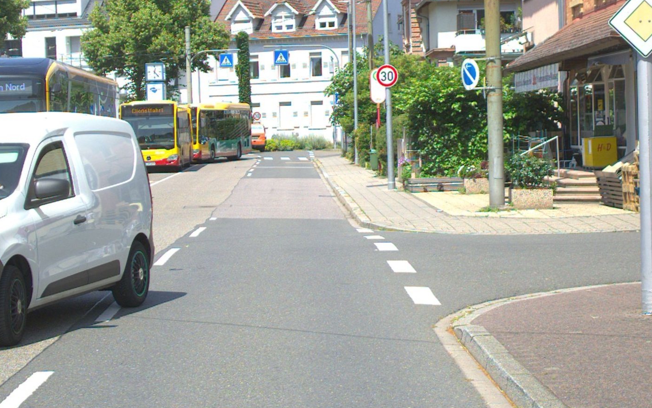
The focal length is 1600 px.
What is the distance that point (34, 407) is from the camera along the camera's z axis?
935cm

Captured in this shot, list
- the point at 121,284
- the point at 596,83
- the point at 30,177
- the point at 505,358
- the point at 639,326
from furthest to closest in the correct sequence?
the point at 596,83 > the point at 30,177 > the point at 121,284 > the point at 639,326 > the point at 505,358

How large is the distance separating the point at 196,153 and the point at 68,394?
190ft

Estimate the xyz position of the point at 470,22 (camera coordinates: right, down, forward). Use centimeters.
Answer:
(666, -831, 7327)

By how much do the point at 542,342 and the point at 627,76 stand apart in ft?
79.2

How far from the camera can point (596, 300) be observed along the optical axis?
583 inches

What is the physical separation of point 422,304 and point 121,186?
314cm

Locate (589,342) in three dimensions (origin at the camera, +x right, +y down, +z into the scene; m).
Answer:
(1.85, 0.97, 11.26)

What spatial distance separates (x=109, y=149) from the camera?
14148 millimetres

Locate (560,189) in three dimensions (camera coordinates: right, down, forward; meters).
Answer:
(4.47, -0.28, 30.39)

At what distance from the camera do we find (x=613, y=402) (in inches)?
349

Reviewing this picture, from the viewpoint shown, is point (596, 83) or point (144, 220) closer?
point (144, 220)

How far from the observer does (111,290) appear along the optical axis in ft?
46.2

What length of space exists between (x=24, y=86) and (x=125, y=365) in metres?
20.9

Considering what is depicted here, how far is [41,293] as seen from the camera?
12.3 meters

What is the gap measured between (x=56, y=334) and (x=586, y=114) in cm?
2885

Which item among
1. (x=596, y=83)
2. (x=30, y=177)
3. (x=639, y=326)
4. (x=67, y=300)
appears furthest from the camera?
(x=596, y=83)

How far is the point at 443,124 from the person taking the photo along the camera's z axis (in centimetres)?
4161

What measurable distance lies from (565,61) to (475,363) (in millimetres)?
24670

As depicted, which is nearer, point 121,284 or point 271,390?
point 271,390

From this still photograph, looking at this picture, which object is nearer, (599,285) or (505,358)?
(505,358)

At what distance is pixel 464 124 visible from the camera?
41.4 m

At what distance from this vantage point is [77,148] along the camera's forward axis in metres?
13.7
